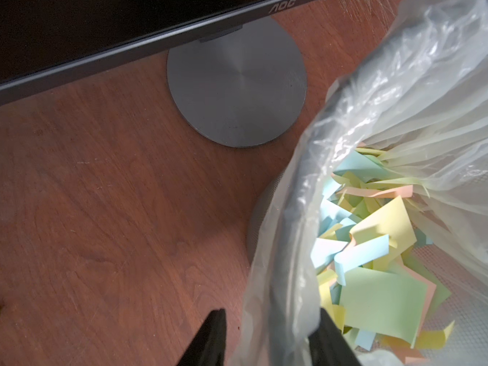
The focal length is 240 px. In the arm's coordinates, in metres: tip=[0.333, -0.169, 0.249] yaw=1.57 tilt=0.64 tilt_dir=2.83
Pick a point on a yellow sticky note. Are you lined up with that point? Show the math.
Yellow sticky note: pixel (388, 221)
Where the gripper would land, going straight down: (271, 312)
Error right in the image ≈ 0.137 m
Error up in the image ≈ 0.027 m
Image right, in the arm's axes = (cos(yaw), sin(yaw)) = (cos(1.57), sin(1.57)) = (0.001, 1.000)
Image up, in the arm's axes = (-sin(yaw), cos(yaw)) = (-1.000, 0.001)
Move = error right × image right + error up × image up = 0.137 × (0.001, 1.000) + 0.027 × (-1.000, 0.001) = (-0.027, 0.137) m
Goal = tip + move = (0.333, -0.169) + (-0.027, 0.137) = (0.306, -0.032) m
Length of the move = √((-0.027)² + 0.137²) = 0.140 m
Lined up (within 0.02 m)? 0.140 ≥ 0.02, so no
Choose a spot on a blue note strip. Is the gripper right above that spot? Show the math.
Blue note strip: pixel (372, 249)
Where the gripper would land, going straight down: (271, 312)
Error right in the image ≈ 0.113 m
Error up in the image ≈ 0.004 m
Image right, in the arm's axes = (cos(yaw), sin(yaw)) = (cos(1.57), sin(1.57)) = (0.001, 1.000)
Image up, in the arm's axes = (-sin(yaw), cos(yaw)) = (-1.000, 0.001)
Move = error right × image right + error up × image up = 0.113 × (0.001, 1.000) + 0.004 × (-1.000, 0.001) = (-0.004, 0.113) m
Goal = tip + move = (0.333, -0.169) + (-0.004, 0.113) = (0.329, -0.056) m
Length of the move = √((-0.004)² + 0.113²) = 0.113 m
Lined up (within 0.02 m)? 0.113 ≥ 0.02, so no
